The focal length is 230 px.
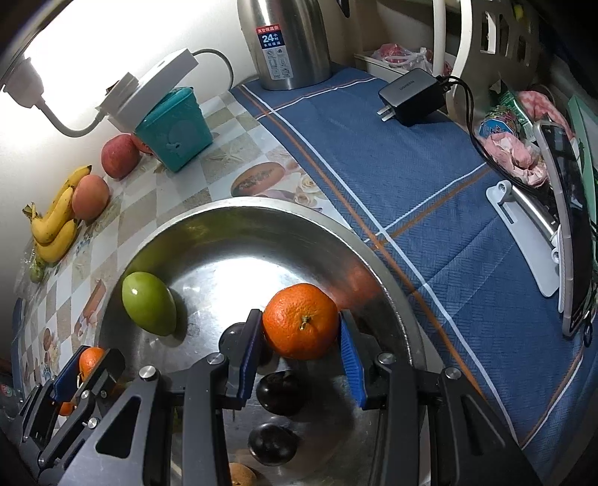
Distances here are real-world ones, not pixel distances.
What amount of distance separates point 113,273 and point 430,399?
288 millimetres

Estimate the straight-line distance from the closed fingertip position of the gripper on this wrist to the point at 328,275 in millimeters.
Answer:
32

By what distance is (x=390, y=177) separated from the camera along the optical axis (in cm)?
17.6

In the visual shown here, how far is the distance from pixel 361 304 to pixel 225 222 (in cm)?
10.6

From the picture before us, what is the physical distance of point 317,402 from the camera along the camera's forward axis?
0.116 meters

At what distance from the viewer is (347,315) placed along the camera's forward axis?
0.110m

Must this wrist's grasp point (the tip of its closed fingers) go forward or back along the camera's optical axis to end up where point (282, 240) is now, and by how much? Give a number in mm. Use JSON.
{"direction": "forward", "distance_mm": 20}

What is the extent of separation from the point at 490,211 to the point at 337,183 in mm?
142

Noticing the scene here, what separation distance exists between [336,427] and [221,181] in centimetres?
22.9

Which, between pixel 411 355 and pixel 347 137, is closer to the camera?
pixel 411 355

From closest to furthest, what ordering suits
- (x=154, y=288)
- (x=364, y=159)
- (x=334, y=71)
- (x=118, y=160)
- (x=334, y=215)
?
1. (x=154, y=288)
2. (x=334, y=215)
3. (x=364, y=159)
4. (x=118, y=160)
5. (x=334, y=71)

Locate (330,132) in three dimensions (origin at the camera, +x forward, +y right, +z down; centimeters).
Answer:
(21.6, 3.5, -13.2)

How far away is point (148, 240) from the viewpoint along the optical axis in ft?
0.509

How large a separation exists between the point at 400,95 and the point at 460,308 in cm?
21.2

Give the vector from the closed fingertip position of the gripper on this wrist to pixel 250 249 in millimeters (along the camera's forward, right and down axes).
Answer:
(33, -35, -42)

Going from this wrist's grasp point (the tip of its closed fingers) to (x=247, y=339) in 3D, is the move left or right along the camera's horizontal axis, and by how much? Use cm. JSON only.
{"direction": "left", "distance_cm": 2.2}

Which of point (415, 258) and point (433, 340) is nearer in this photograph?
point (433, 340)

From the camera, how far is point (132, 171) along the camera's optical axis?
0.289 meters

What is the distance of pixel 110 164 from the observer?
25.2cm

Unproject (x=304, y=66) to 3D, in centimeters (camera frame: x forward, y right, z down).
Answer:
(25.9, 1.1, -28.9)

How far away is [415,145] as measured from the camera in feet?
0.619

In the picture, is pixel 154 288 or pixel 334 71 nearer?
pixel 154 288

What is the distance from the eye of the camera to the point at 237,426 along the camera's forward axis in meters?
0.116

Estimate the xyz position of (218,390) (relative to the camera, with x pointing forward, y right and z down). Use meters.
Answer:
(0.063, -0.026, 0.044)

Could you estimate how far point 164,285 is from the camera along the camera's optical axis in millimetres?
148

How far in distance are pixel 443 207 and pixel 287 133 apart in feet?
0.579

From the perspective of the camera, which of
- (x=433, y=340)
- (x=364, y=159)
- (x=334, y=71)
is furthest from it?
(x=334, y=71)
